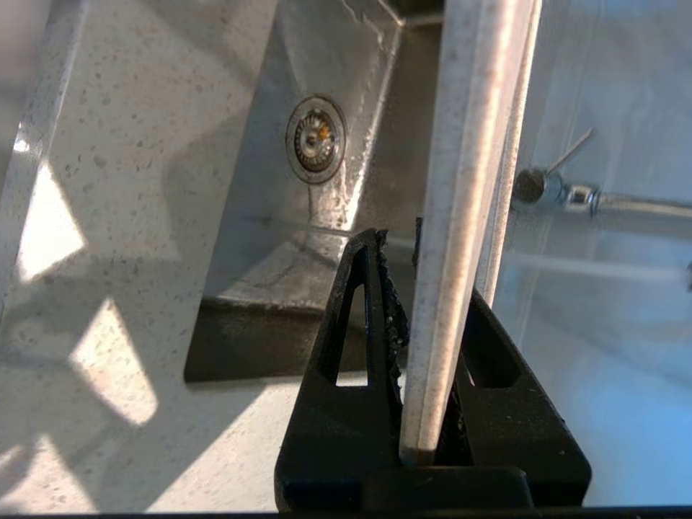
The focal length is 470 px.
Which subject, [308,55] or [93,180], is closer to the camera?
[93,180]

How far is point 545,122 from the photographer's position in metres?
0.648

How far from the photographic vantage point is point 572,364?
635 millimetres

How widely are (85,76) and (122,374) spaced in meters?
0.149

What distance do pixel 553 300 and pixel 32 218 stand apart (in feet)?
2.061

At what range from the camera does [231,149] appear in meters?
0.269

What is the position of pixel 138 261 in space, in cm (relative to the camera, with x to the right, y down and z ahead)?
(-10.7, 0.1, 24.2)

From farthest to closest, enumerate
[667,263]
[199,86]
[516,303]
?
[516,303]
[667,263]
[199,86]

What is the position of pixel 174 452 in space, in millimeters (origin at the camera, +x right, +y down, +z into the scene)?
(-106, 120, 287)

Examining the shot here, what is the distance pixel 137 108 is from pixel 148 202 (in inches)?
1.80

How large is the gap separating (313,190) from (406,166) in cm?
14.5

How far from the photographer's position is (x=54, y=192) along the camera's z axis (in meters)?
0.205

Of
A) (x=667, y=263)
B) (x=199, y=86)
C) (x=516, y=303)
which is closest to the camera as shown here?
(x=199, y=86)

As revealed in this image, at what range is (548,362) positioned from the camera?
25.46 inches

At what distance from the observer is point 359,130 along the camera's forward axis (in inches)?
27.20

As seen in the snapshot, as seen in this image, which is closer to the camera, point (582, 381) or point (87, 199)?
point (87, 199)

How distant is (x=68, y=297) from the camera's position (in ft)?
0.722

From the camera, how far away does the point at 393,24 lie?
694 mm

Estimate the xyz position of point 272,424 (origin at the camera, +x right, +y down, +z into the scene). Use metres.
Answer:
(-0.055, 0.125, 0.352)

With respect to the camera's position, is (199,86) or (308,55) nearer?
(199,86)

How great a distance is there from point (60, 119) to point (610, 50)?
684mm

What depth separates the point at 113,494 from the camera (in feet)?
0.858

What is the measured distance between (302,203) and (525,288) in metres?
0.342
